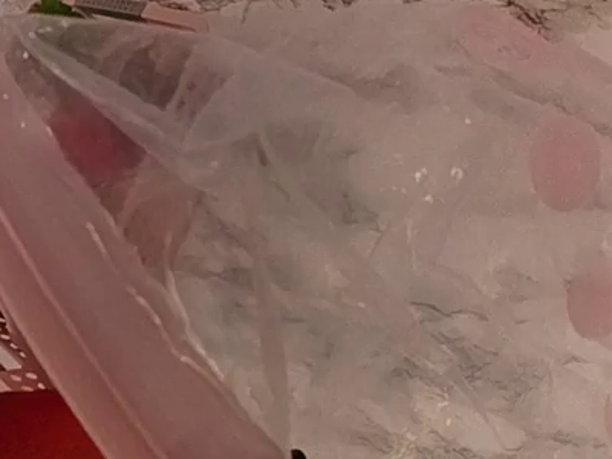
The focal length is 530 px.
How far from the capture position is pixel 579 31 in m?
0.314

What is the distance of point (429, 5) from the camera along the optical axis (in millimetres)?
353

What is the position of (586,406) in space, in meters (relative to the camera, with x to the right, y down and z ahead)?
(0.163, 0.102, 0.265)

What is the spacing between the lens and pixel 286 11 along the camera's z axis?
392 millimetres

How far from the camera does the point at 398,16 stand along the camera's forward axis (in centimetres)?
35.8

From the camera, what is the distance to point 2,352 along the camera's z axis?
1.172 ft

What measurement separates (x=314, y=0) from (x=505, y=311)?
267 millimetres

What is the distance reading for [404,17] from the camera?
1.167 ft

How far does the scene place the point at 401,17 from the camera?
14.06 inches

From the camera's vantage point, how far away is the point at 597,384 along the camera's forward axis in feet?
0.874

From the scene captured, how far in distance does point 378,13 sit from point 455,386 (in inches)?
10.35

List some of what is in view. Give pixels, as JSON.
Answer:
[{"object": "pinkish zipper strip", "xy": [89, 323]}]

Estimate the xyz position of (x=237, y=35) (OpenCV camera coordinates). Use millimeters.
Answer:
(-52, -152, 394)
